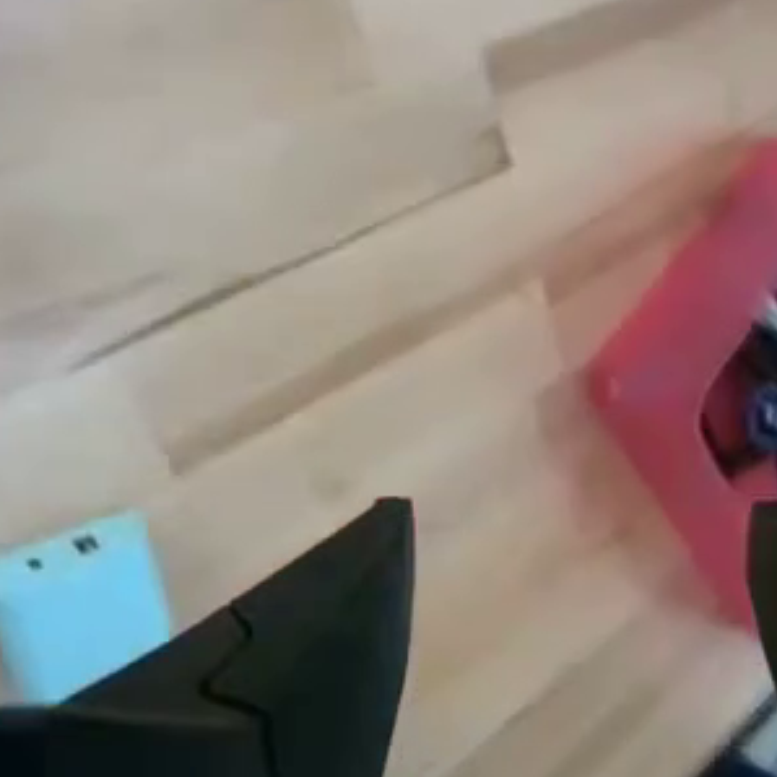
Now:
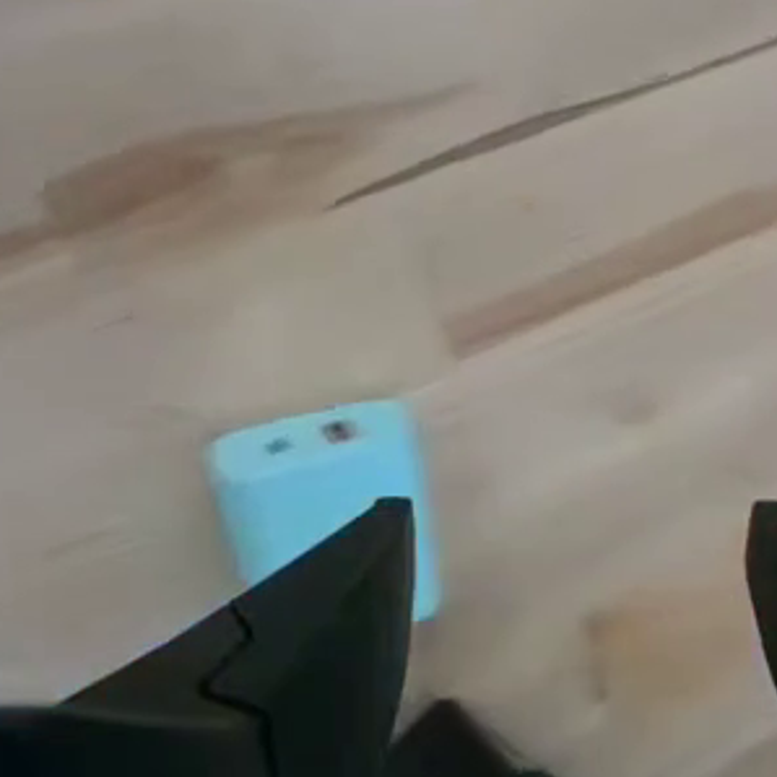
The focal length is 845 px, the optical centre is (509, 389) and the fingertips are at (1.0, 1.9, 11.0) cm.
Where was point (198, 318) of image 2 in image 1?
out of view
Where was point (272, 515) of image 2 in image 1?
[35, 622]
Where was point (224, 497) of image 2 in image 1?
out of view
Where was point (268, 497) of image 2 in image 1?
[30, 607]
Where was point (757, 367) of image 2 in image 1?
[430, 445]
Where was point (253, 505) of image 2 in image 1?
[17, 616]
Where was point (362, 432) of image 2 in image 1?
[106, 542]
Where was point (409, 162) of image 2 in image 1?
[121, 334]
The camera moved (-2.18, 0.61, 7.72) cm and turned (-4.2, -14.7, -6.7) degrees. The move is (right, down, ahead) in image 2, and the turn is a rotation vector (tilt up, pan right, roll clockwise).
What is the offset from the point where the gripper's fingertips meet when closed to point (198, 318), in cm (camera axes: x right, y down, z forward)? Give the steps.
Match in image 1: out of view, so can't triangulate
Estimated depth: about 17.8 cm
Right of the camera = (x - centre x) * depth / focal length = (198 - 509) * 17.8 / 845 = -6.6 cm
Down from the camera = (y - centre y) * depth / focal length = (318 - 389) * 17.8 / 845 = -1.5 cm
Offset = (right, down, depth) - fingertips = (-6.6, -1.5, 17.8) - (1.0, 1.9, 11.0) = (-7.6, -3.4, 6.8) cm
If I closed now, would that point be between the fingertips? no
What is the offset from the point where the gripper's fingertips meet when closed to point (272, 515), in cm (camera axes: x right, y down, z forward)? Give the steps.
Match in image 1: (35, 622)
Lens distortion: small, but there's too little parallax to triangulate reliably
Estimated depth: about 17.3 cm
Right of the camera = (x - centre x) * depth / focal length = (272 - 509) * 17.3 / 845 = -4.9 cm
Down from the camera = (y - centre y) * depth / focal length = (515 - 389) * 17.3 / 845 = 2.6 cm
Offset = (right, down, depth) - fingertips = (-4.9, 2.6, 17.3) - (1.0, 1.9, 11.0) = (-5.9, 0.7, 6.3) cm
If I closed now, would that point be between the fingertips? no
